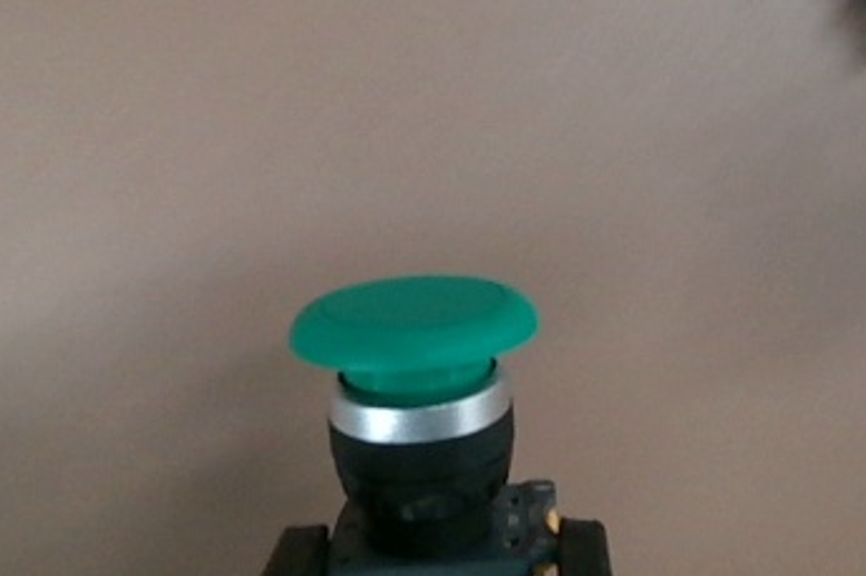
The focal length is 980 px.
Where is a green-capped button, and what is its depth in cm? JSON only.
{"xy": [411, 340], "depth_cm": 14.7}
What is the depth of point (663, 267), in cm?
30.1
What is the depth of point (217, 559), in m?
0.310
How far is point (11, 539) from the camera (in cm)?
31.1
